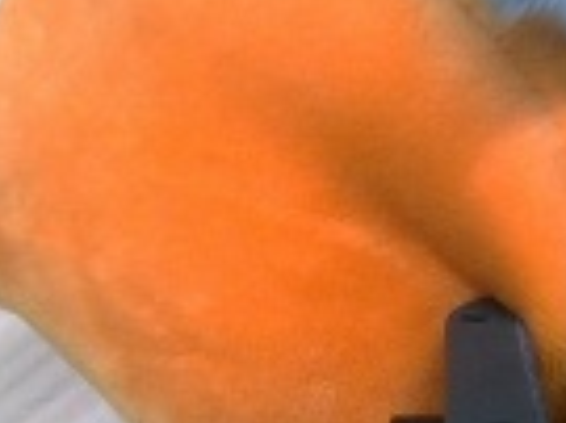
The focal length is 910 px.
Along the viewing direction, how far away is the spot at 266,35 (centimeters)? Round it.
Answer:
10 centimeters
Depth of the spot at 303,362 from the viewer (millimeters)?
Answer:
111 millimeters
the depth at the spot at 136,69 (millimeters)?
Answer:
111 millimeters
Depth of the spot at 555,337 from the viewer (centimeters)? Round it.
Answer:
9 centimeters
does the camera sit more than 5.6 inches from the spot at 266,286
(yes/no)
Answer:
no
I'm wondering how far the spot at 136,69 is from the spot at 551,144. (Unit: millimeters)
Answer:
48 millimeters
